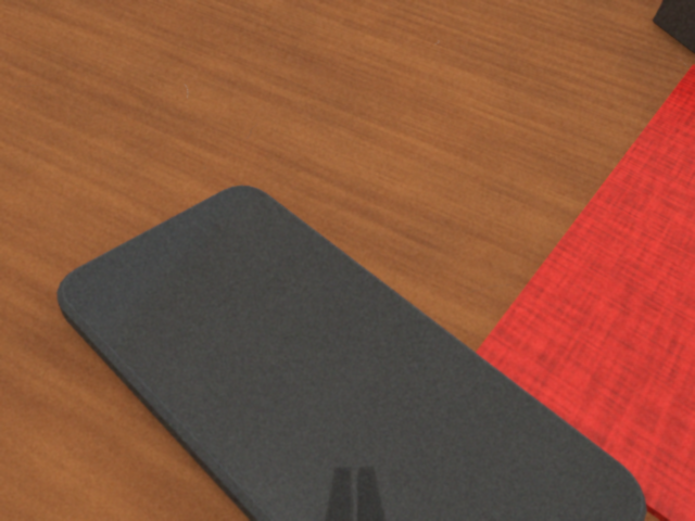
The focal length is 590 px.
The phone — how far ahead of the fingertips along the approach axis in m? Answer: 0.044
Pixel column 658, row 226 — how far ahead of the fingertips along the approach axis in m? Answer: 0.124
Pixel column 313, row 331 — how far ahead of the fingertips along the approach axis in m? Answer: 0.056
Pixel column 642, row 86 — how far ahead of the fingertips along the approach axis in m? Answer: 0.219
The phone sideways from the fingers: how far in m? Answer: left by 0.007
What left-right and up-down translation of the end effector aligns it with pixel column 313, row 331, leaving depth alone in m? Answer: left by 0.010; up by 0.004
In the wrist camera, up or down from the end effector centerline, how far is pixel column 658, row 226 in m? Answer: up by 0.015
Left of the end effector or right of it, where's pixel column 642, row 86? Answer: right
